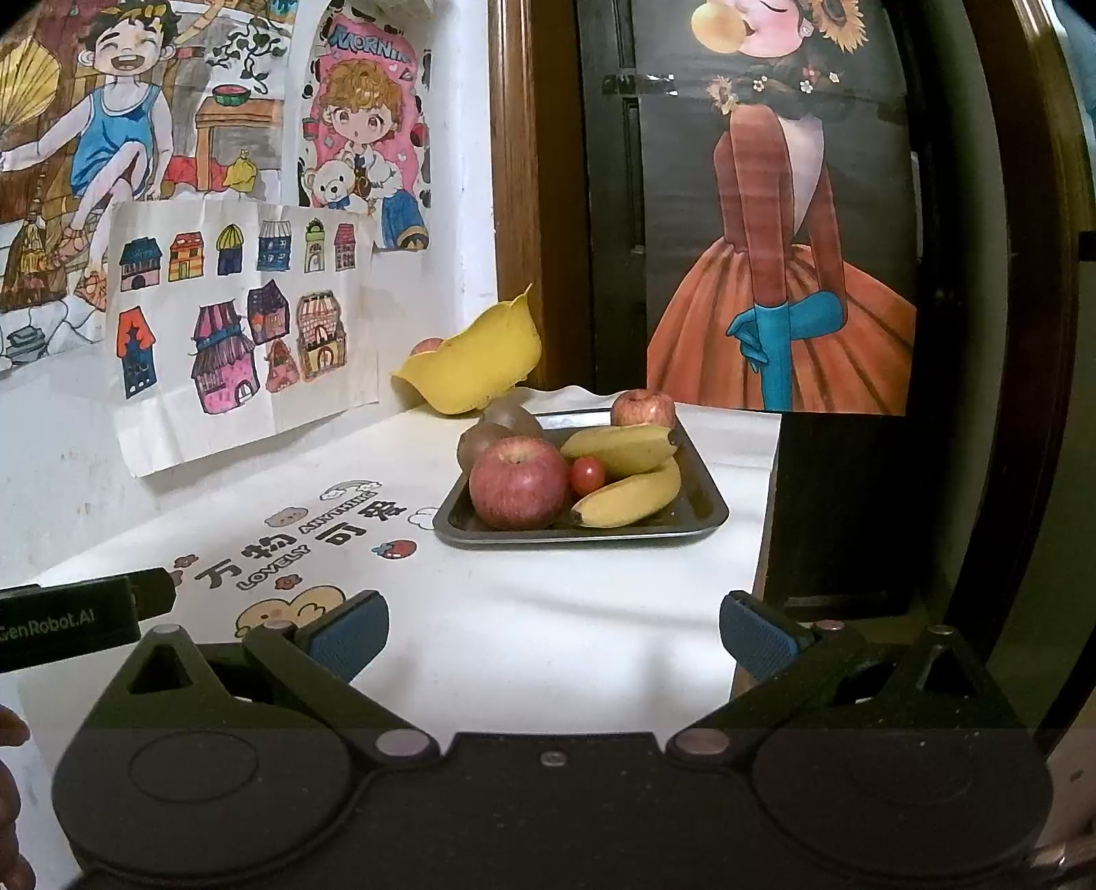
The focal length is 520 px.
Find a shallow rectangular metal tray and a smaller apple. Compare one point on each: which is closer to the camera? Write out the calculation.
Shallow rectangular metal tray: at (706, 511), depth ≈ 35.0 cm
Smaller apple: at (642, 409), depth ≈ 46.7 cm
Depths: 35.0 < 46.7
Answer: shallow rectangular metal tray
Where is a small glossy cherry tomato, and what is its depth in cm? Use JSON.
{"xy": [588, 474], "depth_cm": 33.8}
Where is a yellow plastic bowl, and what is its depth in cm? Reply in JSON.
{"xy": [473, 367], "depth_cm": 60.2}
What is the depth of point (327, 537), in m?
0.357
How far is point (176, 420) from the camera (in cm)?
39.5
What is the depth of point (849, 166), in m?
0.772
